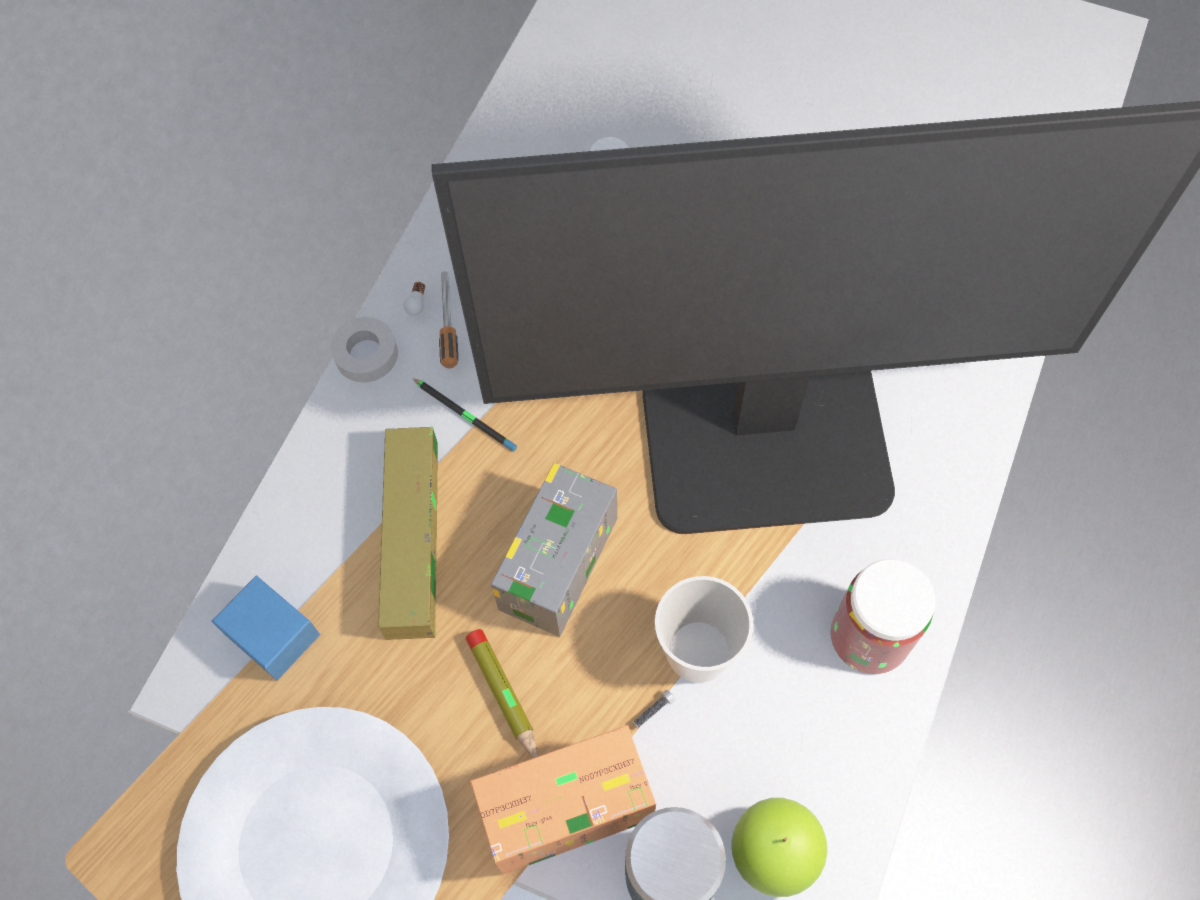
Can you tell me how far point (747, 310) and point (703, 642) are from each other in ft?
1.020

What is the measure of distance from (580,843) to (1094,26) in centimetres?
103.6

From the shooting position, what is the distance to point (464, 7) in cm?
230.8

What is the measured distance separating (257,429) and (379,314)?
2.531 feet

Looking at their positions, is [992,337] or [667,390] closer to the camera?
[992,337]

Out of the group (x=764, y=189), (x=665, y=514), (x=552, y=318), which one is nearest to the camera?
(x=764, y=189)

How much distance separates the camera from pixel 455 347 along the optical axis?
1.221m

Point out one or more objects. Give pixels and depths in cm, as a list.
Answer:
- cup (703,627): 110.6 cm
- pen (466,415): 119.4 cm

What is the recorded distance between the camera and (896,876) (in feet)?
5.435

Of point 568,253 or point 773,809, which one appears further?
point 773,809

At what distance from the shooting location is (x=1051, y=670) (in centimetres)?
176.8

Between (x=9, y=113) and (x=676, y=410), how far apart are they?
63.75 inches

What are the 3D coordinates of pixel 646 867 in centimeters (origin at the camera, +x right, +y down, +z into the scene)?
(3.4, 30.5, 92.2)

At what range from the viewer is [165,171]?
7.100 ft

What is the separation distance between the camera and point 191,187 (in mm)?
2149

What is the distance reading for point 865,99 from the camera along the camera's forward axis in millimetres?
1355

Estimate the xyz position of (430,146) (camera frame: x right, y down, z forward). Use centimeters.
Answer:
(-29.3, -52.4, 217.6)

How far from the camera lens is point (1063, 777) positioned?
1.706 m
